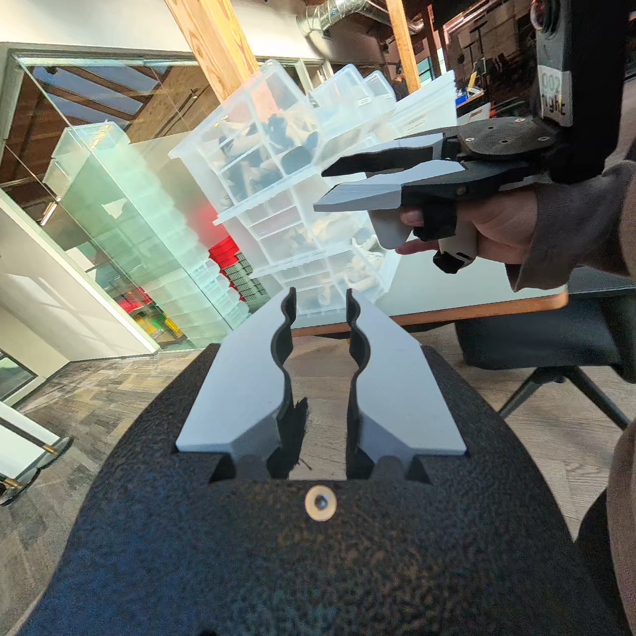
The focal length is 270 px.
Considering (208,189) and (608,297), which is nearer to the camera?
(608,297)

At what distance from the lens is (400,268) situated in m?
0.78

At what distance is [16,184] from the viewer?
8.279ft

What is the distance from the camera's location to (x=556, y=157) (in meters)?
0.16

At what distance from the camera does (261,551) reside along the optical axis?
0.144ft

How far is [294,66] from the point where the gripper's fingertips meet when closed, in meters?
5.58

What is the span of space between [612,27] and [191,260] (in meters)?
2.58

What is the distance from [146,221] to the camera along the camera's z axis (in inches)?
82.09

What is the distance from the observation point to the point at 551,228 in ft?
0.63

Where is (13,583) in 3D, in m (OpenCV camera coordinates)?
(-1.776, 1.552, 1.558)

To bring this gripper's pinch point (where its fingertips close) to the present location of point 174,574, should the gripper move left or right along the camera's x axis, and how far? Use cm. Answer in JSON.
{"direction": "left", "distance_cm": 2.3}

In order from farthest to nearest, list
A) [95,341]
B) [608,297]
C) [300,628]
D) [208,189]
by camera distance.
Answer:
[95,341], [208,189], [608,297], [300,628]

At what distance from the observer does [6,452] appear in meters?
2.52

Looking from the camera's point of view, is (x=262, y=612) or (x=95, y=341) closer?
(x=262, y=612)

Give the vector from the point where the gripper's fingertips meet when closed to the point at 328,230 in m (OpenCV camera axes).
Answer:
(0.023, -0.179, 0.441)

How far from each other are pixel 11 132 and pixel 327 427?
3208 mm

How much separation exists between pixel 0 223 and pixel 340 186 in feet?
15.27

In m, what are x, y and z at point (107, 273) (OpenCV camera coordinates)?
(-2.301, -0.491, 2.917)

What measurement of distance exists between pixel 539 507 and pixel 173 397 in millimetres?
89

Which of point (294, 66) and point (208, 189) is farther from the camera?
point (294, 66)

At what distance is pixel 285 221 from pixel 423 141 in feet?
1.46

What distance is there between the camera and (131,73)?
6.956 feet

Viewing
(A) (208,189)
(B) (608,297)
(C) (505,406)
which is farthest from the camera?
(C) (505,406)

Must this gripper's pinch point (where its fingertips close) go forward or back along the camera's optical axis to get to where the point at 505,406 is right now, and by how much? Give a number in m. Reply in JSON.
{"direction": "forward", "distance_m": 0.803}

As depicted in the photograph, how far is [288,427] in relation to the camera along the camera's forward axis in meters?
1.52

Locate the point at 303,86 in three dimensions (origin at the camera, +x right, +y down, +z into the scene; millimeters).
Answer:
(-229, -3674, 4232)

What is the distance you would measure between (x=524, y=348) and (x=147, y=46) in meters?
3.32
